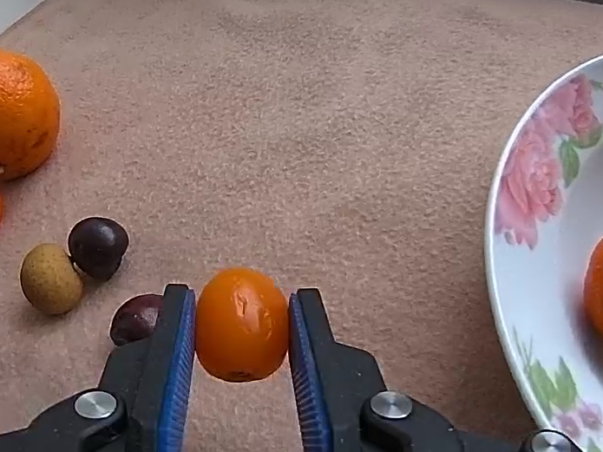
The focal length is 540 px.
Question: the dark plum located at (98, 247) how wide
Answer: roughly 2.5 cm

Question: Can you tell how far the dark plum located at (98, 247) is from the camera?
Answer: roughly 20.3 cm

